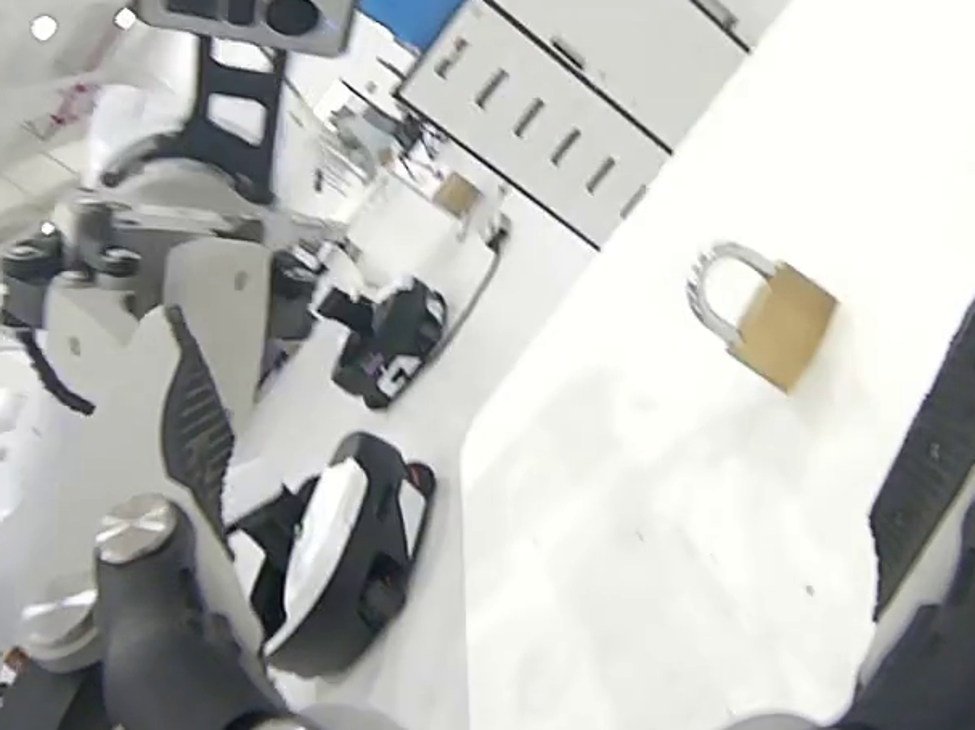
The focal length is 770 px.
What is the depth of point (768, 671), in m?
0.240
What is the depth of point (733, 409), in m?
0.335
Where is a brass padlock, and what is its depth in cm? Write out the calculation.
Pixel: (768, 315)
Edge pixels: (727, 350), (785, 263)
Span in pixels = sqrt((785 - 727)^2 + (350 - 263)^2) = 105 px
Real span ≈ 4.2 cm
Depth = focal length * real span / span in pixels = 770 * 4.2 / 105 = 30.8 cm
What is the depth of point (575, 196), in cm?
200.8
